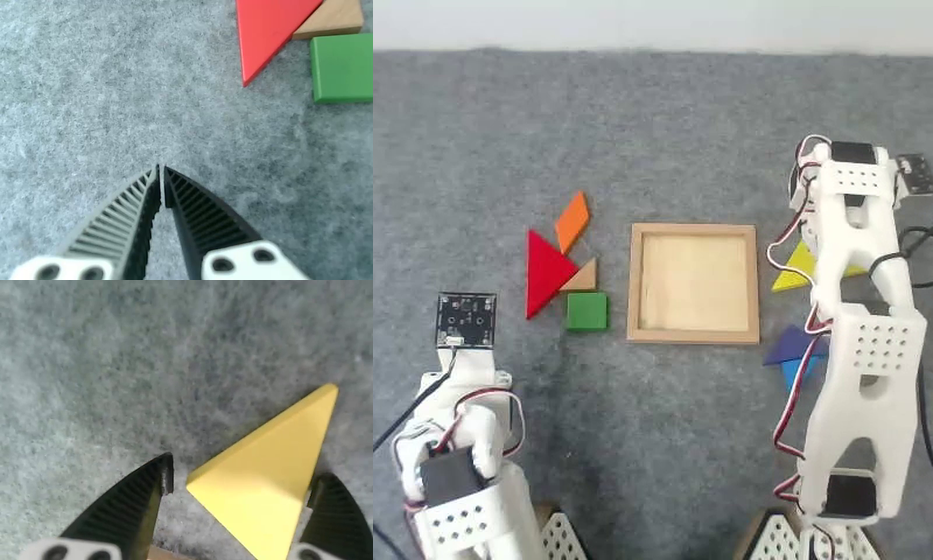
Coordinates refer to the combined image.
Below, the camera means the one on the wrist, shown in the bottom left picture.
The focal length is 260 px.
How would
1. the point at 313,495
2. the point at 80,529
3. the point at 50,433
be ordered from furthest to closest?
the point at 50,433, the point at 313,495, the point at 80,529

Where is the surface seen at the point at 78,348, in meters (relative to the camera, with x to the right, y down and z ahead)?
(-0.042, -0.028, 0.106)

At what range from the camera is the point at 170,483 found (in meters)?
0.12

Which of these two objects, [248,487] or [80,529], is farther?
[248,487]

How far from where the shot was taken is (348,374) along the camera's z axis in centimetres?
8.9

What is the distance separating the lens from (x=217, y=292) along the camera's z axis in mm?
87

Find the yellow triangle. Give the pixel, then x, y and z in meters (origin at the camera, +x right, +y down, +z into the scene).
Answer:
(268, 461), at (0.033, 0.018, 0.104)

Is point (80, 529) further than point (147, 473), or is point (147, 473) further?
point (147, 473)

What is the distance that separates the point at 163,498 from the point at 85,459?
0.139ft

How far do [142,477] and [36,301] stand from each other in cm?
7.9

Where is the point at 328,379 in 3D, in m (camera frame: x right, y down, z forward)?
(0.049, -0.013, 0.091)

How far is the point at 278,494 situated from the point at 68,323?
0.351ft

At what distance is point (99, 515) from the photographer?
3.39 inches

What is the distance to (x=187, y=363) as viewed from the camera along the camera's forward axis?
0.326 ft

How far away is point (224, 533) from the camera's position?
0.13 meters

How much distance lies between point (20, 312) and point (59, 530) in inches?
4.70

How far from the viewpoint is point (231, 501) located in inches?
4.47

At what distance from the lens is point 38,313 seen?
4.07 inches
